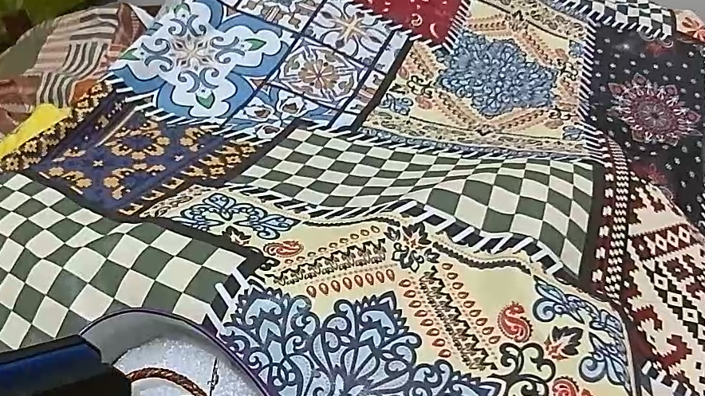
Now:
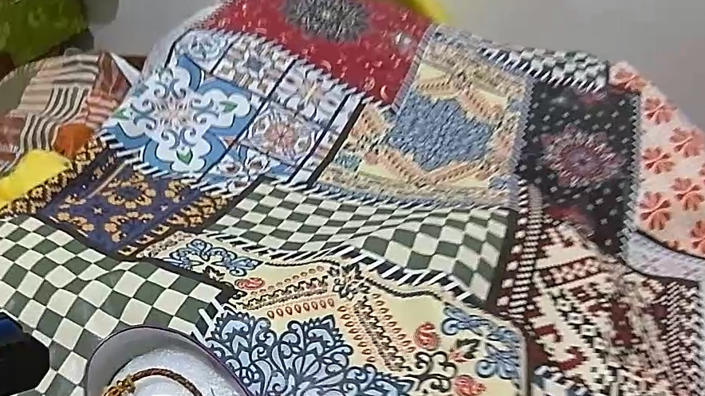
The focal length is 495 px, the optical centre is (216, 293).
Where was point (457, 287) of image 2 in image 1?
[546, 256]
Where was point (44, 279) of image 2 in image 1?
[24, 247]
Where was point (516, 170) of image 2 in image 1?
[588, 119]
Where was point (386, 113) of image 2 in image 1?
[437, 52]
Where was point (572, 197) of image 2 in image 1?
[648, 154]
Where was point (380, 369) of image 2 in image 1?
[457, 367]
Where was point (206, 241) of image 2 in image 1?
[228, 196]
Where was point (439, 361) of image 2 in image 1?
[531, 357]
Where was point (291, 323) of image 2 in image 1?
[339, 302]
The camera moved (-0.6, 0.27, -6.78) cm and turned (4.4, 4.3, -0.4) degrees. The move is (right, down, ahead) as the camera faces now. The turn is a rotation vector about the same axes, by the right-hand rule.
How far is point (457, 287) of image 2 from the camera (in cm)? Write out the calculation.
Match in image 1: (546, 256)
Lens distortion: too large to triangulate
Depth by eye ~ 26.6 cm
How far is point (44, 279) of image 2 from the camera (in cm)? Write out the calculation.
Match in image 1: (24, 247)
Lens distortion: too large to triangulate
Depth by eye ~ 29.5 cm
